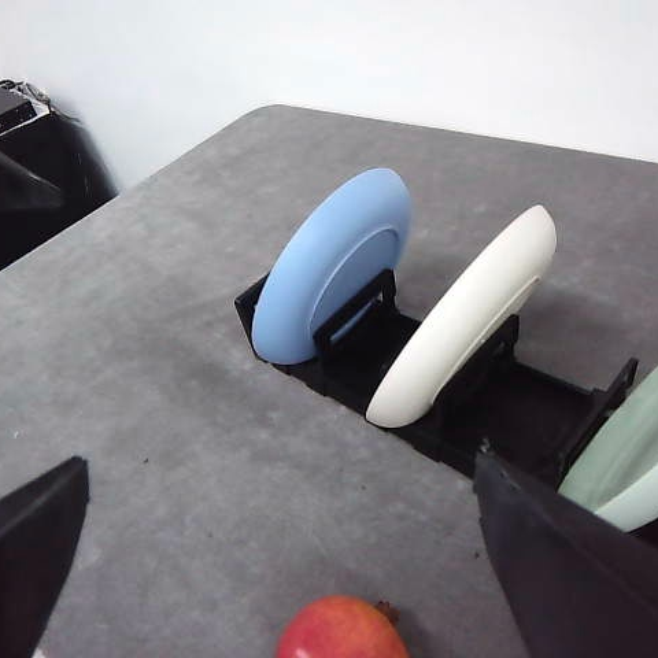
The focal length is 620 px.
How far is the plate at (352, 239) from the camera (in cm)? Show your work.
Physical size: about 18.6 cm
Opposite edges: (255, 348), (403, 183)
Apparent size = sqrt((403 - 255)^2 + (348 - 183)^2) = 222 px
Depth = focal length * physical size / apparent size = 620 * 18.6 / 222 = 51.9 cm
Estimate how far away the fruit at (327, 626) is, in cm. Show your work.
Physical size: about 6.1 cm
Opposite edges: (288, 626), (392, 626)
Apparent size = 392 - 288 = 104 px
Depth = focal length * physical size / apparent size = 620 * 6.1 / 104 = 36.4 cm
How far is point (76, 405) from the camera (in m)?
0.66
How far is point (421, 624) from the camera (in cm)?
41.4
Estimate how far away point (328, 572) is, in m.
0.46
